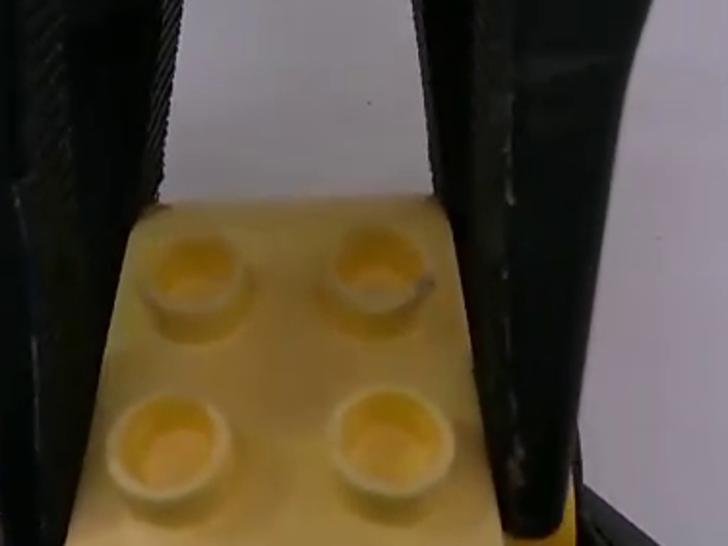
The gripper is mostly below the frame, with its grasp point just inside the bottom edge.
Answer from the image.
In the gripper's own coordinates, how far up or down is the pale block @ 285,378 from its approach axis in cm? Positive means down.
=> -3.1
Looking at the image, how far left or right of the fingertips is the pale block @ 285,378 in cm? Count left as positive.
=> 0.2
